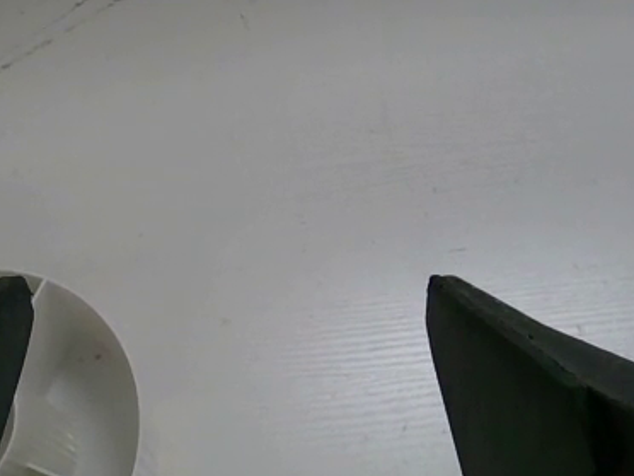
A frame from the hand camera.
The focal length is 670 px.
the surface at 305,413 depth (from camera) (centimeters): 37
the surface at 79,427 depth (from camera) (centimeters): 33
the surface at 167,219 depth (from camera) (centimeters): 41
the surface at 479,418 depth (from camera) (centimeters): 12
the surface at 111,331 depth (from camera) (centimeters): 28
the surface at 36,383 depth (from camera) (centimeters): 31
